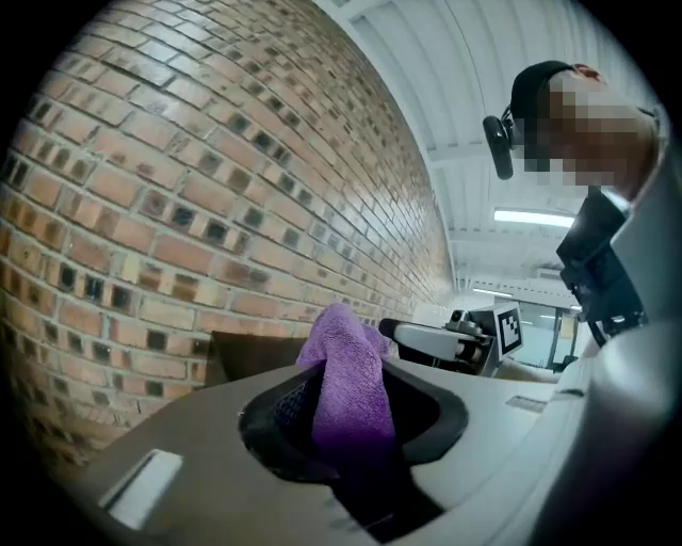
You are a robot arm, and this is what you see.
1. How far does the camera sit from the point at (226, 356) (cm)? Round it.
Around 23 centimeters.
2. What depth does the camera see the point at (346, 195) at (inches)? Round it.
It's roughly 21 inches from the lens.
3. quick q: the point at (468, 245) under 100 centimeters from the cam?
No
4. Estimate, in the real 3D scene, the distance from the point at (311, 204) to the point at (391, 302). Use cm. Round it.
roughly 71 centimeters
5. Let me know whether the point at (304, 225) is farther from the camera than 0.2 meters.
Yes
